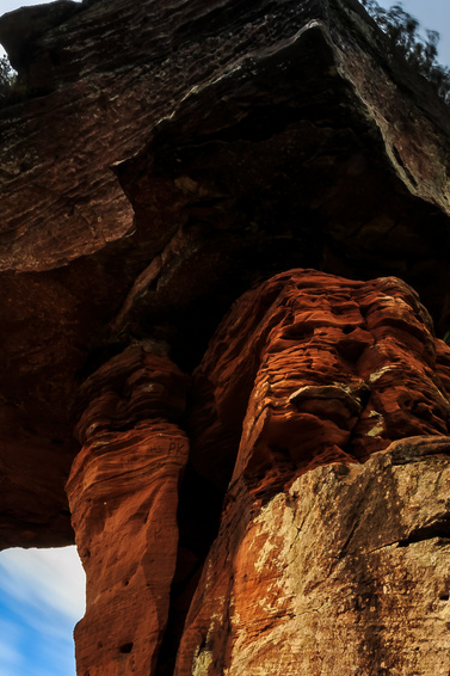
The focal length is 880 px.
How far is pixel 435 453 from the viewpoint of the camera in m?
6.92

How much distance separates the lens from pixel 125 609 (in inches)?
382

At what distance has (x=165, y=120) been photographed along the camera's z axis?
1053 cm

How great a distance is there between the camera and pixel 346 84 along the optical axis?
34.1 ft

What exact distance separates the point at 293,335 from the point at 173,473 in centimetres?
247

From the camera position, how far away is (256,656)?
7.24m

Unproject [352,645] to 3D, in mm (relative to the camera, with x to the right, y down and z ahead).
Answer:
(970, 2320, 6447)

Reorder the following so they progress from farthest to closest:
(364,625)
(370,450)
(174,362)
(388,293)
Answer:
1. (174,362)
2. (388,293)
3. (370,450)
4. (364,625)

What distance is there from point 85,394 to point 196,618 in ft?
14.0

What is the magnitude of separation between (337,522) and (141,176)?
17.5ft

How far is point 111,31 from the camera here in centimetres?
1321

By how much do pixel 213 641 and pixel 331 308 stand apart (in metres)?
3.72

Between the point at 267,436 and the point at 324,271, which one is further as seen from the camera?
the point at 324,271

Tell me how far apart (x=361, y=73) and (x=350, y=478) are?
6.03m

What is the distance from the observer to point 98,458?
1118 centimetres

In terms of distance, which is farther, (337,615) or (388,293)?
(388,293)

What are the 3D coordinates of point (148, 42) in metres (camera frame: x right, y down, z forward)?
(-1.07, -4.08, 12.97)

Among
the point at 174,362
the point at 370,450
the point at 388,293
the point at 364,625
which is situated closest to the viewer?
the point at 364,625

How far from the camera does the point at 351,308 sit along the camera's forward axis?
9.65 meters

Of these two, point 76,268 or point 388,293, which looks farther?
point 76,268

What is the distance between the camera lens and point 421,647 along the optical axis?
5958 millimetres

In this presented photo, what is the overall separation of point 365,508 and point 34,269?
254 inches

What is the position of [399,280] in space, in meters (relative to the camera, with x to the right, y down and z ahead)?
(1.94, -0.62, 10.02)
